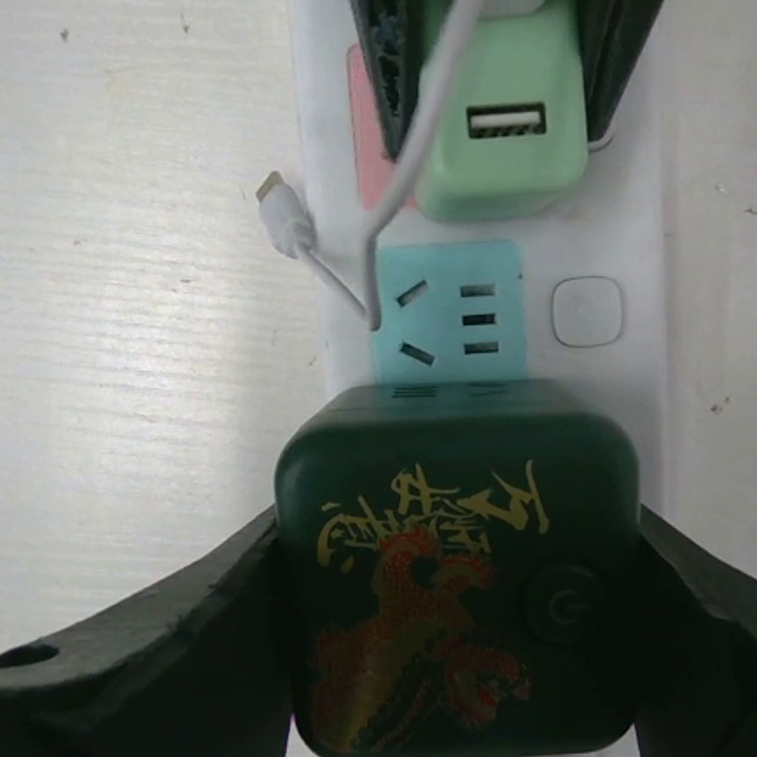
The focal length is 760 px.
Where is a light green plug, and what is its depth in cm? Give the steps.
Pixel: (509, 158)
Opposite edges: (442, 115), (585, 105)
Span in the image = √((585 − 442)² + (115 − 105)²) = 143 px
True span ≈ 2.2 cm
Distance = focal length × true span / span in the image = 760 × 2.2 / 143 = 11.7 cm
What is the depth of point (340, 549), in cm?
11.0
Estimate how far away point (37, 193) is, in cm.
18.6
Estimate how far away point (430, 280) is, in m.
0.16
